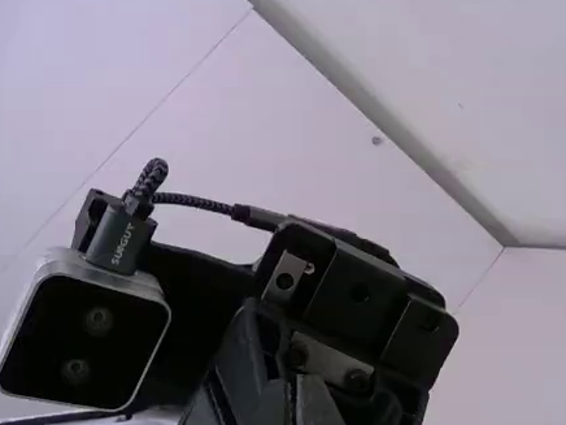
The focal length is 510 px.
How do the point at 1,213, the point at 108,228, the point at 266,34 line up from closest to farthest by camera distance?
the point at 108,228 < the point at 1,213 < the point at 266,34

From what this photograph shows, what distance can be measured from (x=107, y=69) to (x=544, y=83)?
618mm

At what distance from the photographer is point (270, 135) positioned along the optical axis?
32.86 inches

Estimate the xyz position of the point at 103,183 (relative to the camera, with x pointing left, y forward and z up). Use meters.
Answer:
(0.277, 0.791, 0.044)

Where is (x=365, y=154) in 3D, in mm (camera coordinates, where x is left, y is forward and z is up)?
(-140, 861, 99)

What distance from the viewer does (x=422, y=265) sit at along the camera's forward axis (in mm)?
863

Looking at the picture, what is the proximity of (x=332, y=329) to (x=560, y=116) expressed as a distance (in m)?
0.525

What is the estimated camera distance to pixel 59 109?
786 millimetres

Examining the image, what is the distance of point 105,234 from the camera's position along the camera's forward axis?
158mm

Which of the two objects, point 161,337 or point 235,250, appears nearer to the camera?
point 161,337

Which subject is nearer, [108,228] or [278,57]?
[108,228]

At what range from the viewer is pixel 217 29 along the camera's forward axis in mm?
827

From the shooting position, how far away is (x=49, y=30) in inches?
30.98

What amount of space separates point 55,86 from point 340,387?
0.770m

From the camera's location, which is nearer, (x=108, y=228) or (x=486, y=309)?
(x=108, y=228)

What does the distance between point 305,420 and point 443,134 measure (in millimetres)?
786

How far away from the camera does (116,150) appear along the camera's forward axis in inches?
31.34

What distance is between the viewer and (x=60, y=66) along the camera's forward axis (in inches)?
31.01

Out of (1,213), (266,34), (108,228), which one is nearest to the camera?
(108,228)

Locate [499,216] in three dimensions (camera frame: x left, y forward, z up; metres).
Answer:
(-0.377, 0.876, -0.007)

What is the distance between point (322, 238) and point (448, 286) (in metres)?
0.760

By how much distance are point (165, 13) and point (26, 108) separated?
0.259m

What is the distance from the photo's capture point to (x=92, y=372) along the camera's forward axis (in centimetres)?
15.7
